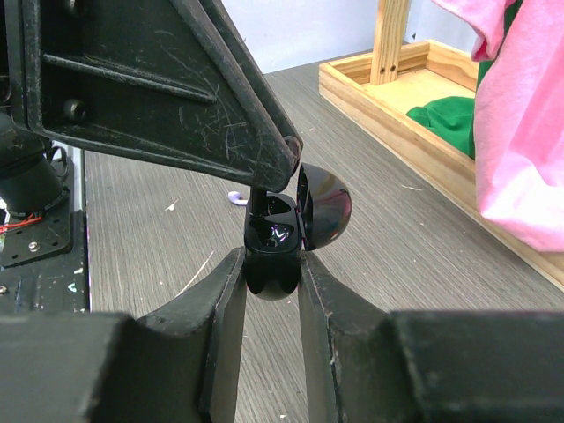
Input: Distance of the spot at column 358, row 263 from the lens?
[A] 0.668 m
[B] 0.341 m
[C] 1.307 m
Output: B
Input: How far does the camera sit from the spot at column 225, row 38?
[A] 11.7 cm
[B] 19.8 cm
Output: A
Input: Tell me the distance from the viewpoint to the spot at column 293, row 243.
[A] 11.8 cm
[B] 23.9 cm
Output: A
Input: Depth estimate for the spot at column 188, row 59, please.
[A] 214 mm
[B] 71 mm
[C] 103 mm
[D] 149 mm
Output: C
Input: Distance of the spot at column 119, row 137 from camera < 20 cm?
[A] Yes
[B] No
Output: A
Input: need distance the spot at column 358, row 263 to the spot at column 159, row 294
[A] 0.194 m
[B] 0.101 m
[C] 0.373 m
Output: A
